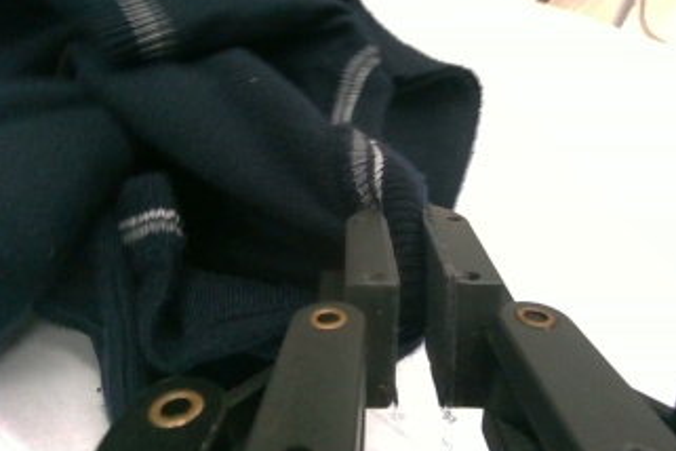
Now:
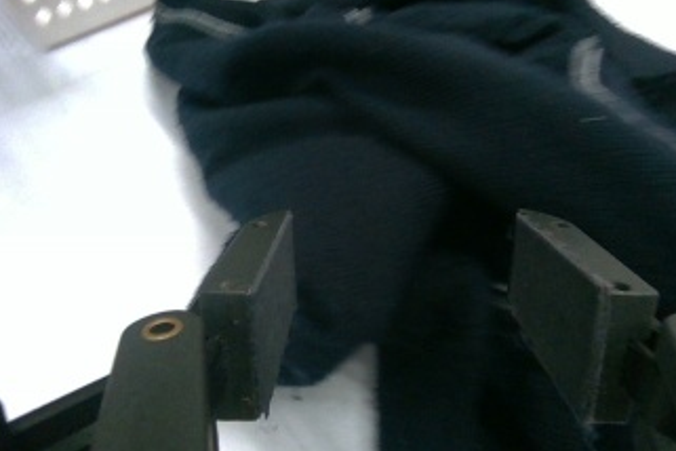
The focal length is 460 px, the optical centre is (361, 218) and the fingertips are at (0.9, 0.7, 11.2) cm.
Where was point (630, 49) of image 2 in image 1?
[398, 53]
